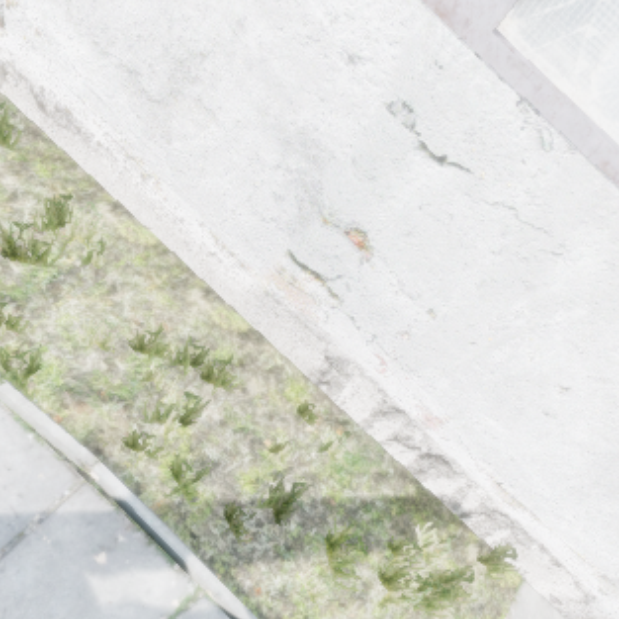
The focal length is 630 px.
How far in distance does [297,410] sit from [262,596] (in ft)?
4.62

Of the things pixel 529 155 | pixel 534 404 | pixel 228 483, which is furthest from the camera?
pixel 228 483

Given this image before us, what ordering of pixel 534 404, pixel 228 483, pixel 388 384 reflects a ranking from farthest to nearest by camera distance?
pixel 388 384 → pixel 228 483 → pixel 534 404

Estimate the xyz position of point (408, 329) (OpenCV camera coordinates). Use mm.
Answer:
(658, 154, 4232)

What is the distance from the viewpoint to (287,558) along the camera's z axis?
420cm

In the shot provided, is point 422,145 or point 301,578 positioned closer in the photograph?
point 422,145

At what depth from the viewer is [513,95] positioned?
312 centimetres

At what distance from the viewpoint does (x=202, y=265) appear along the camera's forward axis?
5.05 meters

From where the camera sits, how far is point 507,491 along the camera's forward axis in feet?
14.9

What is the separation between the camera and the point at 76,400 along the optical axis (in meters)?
4.15

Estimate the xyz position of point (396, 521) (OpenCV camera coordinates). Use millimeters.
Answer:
(668, 1645, 4730)

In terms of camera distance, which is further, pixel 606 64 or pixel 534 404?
pixel 606 64

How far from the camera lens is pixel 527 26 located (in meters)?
9.14

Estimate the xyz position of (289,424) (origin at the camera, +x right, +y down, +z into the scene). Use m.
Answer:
(-0.15, 0.90, 4.77)

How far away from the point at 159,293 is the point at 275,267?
97 cm

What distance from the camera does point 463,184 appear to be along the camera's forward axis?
3487mm

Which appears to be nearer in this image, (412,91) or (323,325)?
(412,91)

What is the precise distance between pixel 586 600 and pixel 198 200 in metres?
4.22

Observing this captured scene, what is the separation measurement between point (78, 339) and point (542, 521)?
141 inches

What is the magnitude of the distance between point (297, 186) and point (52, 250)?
193cm

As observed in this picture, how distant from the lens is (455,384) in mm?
4262

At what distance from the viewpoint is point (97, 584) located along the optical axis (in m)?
3.61

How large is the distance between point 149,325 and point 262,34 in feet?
7.03
